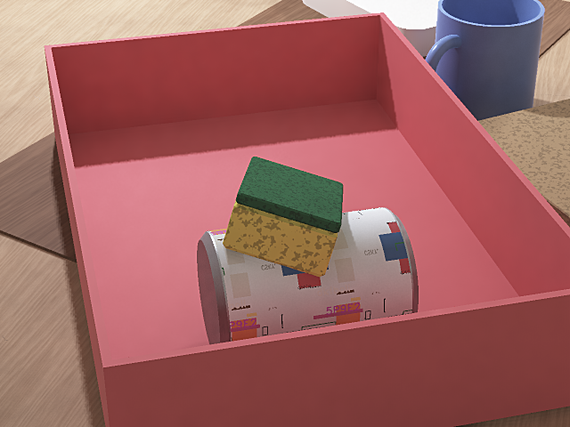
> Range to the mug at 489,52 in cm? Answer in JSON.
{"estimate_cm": 85.6}
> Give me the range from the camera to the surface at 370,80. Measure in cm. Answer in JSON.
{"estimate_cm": 91.8}
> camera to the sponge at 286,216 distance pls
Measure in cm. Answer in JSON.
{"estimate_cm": 59.7}
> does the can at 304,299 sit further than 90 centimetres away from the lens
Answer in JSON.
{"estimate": false}
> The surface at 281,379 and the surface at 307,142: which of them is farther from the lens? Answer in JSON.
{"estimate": "surface at 307,142"}
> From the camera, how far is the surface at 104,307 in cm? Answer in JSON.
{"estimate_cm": 68.8}
